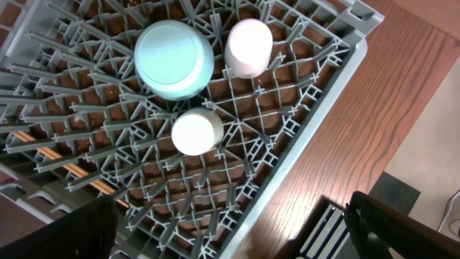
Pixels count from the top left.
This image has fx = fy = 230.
Question: Which half of the photo, left or right, would you crop off to get rid of the chopstick at (79, 172)?
(A) left
(B) right
Answer: A

Question: Is more or less of the chopstick at (79, 172) found on the photo's right half than on its left half?
(A) more
(B) less
Answer: B

